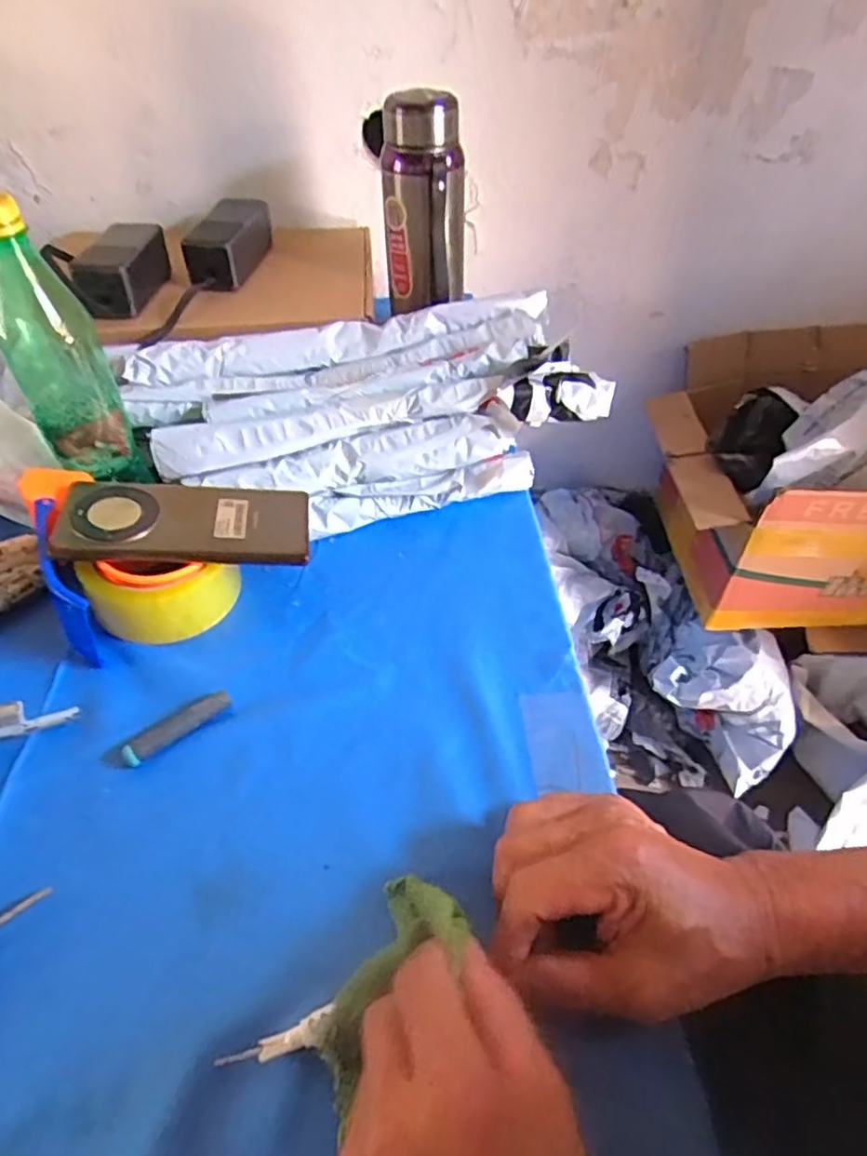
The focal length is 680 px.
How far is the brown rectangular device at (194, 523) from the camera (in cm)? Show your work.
Edges: (53, 523), (308, 524)
True size ~ 17.9 cm
Apparent size = sqrt((308 - 53)**2 + (524 - 523)**2) = 255 px
Distance from the camera = focal length * true size / apparent size = 680 * 17.9 / 255 = 47.7 cm
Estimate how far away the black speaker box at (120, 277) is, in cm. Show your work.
Edges: (69, 270), (171, 270)
True size ~ 10.1 cm
Apparent size = 171 - 69 = 102 px
Distance from the camera = focal length * true size / apparent size = 680 * 10.1 / 102 = 67.3 cm
